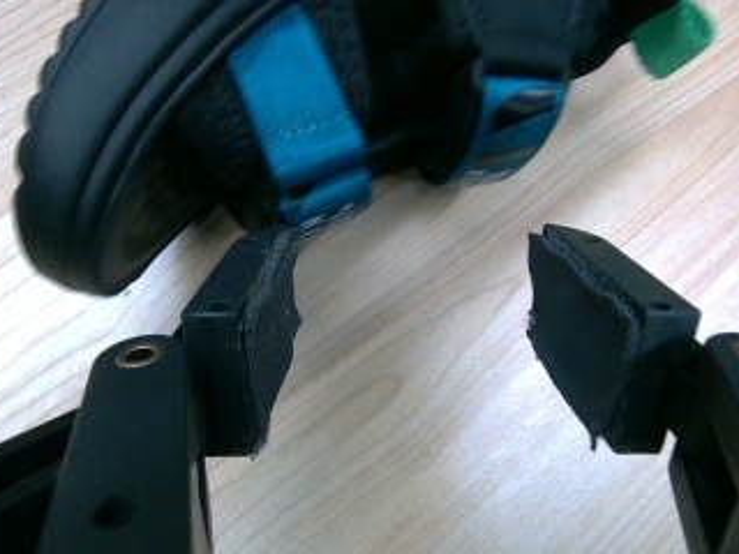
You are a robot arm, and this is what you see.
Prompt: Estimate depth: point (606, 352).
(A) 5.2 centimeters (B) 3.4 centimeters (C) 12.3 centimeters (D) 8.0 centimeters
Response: (D)

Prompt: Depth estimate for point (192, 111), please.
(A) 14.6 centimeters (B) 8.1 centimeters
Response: (B)

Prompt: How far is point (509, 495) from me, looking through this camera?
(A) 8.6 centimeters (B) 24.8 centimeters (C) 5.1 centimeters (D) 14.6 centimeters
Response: (D)

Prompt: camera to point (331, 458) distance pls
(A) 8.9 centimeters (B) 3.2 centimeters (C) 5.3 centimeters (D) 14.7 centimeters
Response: (D)

